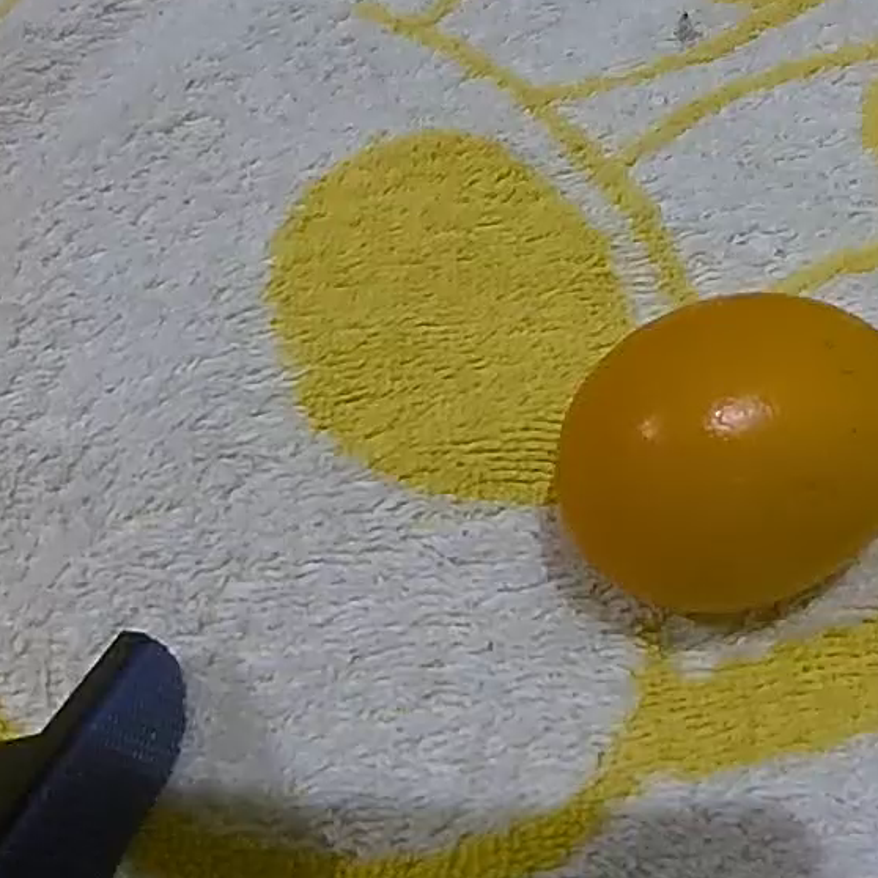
Give a pixel on a large oval orange fruit, and its distance along the optical axis in centimeters.

741,453, 9.7 centimeters

